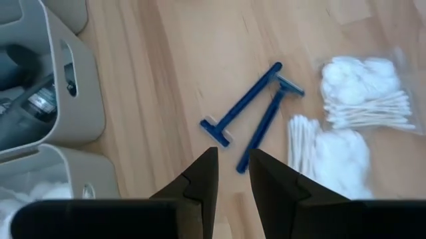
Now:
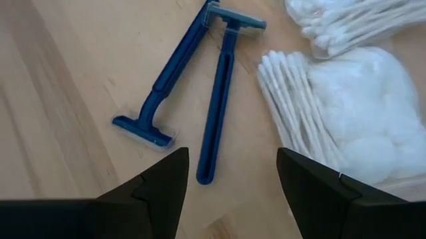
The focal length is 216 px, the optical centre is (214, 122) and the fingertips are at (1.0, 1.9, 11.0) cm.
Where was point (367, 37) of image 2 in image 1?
[358, 125]
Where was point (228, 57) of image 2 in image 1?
[275, 107]
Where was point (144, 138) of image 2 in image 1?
[214, 137]
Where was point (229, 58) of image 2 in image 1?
[275, 108]
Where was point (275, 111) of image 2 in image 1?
[290, 149]
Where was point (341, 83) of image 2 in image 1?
[329, 148]
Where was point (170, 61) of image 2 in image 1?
[242, 99]
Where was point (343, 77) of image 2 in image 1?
[332, 145]
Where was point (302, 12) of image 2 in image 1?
[328, 95]
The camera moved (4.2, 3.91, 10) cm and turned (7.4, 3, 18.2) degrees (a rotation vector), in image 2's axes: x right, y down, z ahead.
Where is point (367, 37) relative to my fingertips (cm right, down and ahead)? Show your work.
Match in image 1: (358, 125)
Lens distortion: small
Without the rotation = (358, 125) rotated by (-7.4, -3, -18.2) degrees = (340, 110)
Shift in y = 110 - 37 = 73 px
Pixels from centre = 110 - 122 = -12 px
Depth = (focal length * move down - pixels from centre * move ahead) / shift = (216 * 3.91 - (-12) * 10) / 73 = (844.56 - (-120)) / 73 = 964.56 / 73 = 13.2 cm
Right of the camera = (x - centre x) * depth / focal length = (367 - 214) * 13.2 / 216 = 9.3 cm
Down from the camera = (y - centre y) * depth / focal length = (37 - 122) * 13.2 / 216 = -5.2 cm
From the fingertips = (right, down, depth) - fingertips = (9.3, -5.2, 13.2) - (1.0, 1.9, 11.0) = (8.3, -7.1, 2.2) cm
Between the fingers? no
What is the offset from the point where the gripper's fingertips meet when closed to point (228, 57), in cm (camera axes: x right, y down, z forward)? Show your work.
Match in image 1: (275, 107)
Lens distortion: small
Without the rotation = (275, 107) rotated by (-7.4, -3, -18.2) degrees = (260, 118)
Shift in y = 118 - 57 = 61 px
Pixels from centre = 118 - 122 = -4 px
Depth = (focal length * move down - pixels from centre * move ahead) / shift = (216 * 3.91 - (-4) * 10) / 61 = (844.56 - (-40)) / 61 = 884.56 / 61 = 14.5 cm
Right of the camera = (x - centre x) * depth / focal length = (228 - 214) * 14.5 / 216 = 0.9 cm
Down from the camera = (y - centre y) * depth / focal length = (57 - 122) * 14.5 / 216 = -4.4 cm
From the fingertips = (right, down, depth) - fingertips = (0.9, -4.4, 14.5) - (1.0, 1.9, 11.0) = (-0.1, -6.3, 3.5) cm
Between the fingers? no
